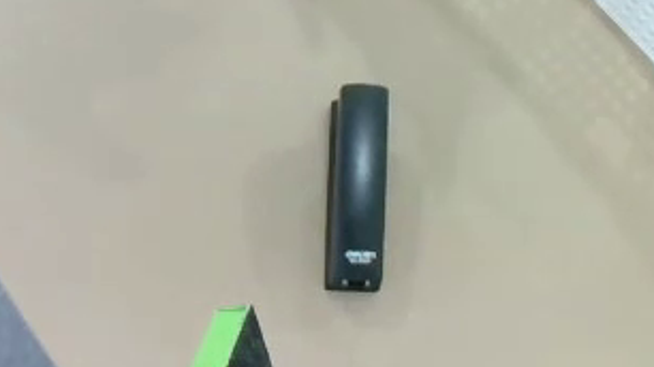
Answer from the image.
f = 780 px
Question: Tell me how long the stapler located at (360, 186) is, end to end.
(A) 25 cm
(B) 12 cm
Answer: (B)

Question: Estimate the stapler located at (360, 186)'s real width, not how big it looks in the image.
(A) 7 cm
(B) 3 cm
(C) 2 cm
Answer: (B)

